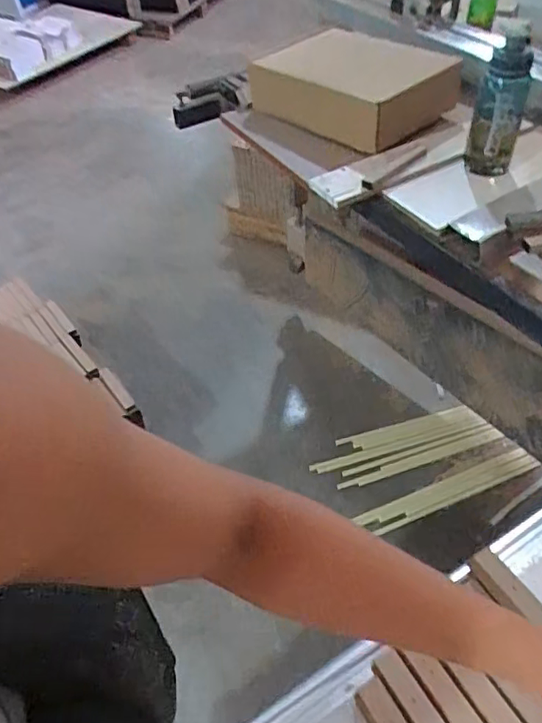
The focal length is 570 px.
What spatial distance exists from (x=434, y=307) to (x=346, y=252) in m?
0.31

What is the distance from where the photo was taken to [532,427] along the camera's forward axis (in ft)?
4.74

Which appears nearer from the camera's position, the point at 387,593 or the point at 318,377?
the point at 387,593

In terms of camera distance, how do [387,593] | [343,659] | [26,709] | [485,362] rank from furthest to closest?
[485,362]
[343,659]
[26,709]
[387,593]

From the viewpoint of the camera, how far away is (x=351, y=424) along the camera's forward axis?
5.895 feet

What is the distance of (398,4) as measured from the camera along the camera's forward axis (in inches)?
50.93

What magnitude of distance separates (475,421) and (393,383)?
10.23 inches

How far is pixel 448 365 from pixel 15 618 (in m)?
1.38

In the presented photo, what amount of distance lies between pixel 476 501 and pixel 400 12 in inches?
47.70

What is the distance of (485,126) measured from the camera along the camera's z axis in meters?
1.01

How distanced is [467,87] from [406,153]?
186mm

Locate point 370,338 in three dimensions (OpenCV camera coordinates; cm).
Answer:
(30.4, -7.0, 175.2)

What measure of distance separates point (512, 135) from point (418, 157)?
0.547ft

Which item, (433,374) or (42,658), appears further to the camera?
(433,374)

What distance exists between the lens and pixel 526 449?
1.49 meters

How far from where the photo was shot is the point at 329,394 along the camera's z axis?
1.83 metres

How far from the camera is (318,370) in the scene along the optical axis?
183.7cm

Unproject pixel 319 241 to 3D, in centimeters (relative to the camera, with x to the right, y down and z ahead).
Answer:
(14.7, -36.4, 173.7)

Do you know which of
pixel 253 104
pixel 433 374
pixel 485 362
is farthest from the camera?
pixel 433 374

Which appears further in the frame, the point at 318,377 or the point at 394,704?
the point at 318,377

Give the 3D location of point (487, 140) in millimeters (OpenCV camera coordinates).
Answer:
(370, -377, 978)

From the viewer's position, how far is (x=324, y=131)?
1357 millimetres

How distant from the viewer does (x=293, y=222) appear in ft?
6.05
